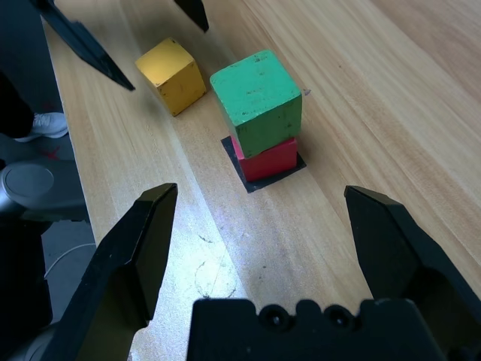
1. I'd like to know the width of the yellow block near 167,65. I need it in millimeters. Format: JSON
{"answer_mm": 38}
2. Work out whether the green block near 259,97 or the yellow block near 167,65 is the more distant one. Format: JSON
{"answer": "yellow block"}
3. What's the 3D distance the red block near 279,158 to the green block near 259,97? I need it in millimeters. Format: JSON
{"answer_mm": 55}
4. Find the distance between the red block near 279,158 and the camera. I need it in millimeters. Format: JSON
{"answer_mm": 205}
